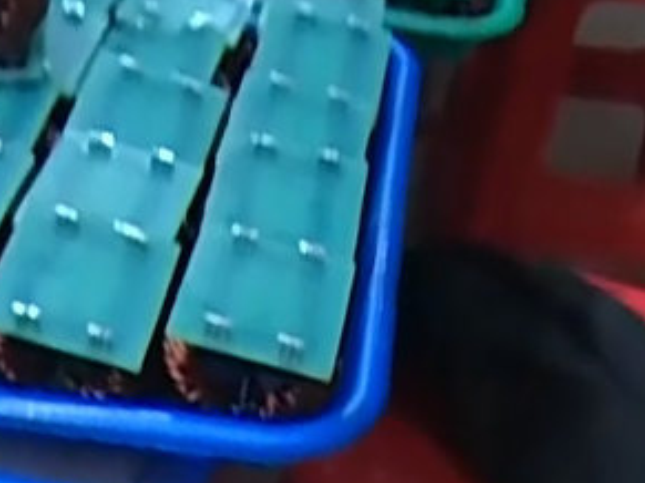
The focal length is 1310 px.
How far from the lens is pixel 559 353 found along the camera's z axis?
2.344ft

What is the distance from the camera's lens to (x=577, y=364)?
709mm

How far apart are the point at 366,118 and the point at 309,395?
0.444ft

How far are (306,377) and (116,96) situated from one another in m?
0.142

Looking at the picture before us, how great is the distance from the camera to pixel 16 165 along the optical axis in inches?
16.35

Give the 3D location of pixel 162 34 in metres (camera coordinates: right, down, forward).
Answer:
(-0.060, -0.077, 0.503)

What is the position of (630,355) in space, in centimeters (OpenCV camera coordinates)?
(17.3, 6.4, 73.3)

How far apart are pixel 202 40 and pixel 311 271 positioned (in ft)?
0.521

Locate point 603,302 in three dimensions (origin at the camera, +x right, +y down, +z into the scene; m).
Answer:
(0.163, 0.035, 0.759)

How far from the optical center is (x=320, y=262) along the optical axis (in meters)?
0.373

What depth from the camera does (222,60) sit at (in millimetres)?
504

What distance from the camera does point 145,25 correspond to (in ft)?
1.653

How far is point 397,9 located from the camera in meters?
0.570

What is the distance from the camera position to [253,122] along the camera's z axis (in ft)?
1.400

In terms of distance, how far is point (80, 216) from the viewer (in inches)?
14.87

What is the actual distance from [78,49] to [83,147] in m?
0.098
